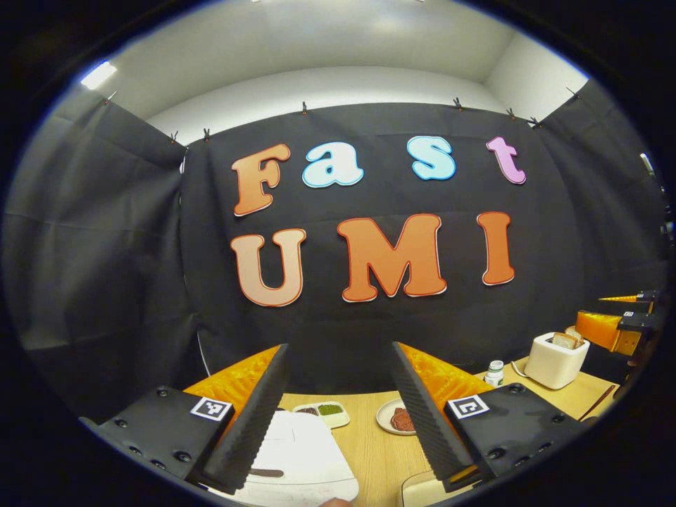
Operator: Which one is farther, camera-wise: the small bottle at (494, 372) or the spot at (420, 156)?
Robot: That's the spot at (420, 156).
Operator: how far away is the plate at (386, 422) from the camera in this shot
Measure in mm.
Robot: Close to 445 mm.
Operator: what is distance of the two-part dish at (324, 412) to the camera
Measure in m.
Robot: Roughly 0.538 m.
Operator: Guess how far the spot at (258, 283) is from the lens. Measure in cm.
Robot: The spot at (258, 283) sits about 82.3 cm away.
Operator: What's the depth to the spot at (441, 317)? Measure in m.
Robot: It's roughly 0.692 m from the lens.
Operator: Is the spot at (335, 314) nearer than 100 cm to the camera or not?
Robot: yes
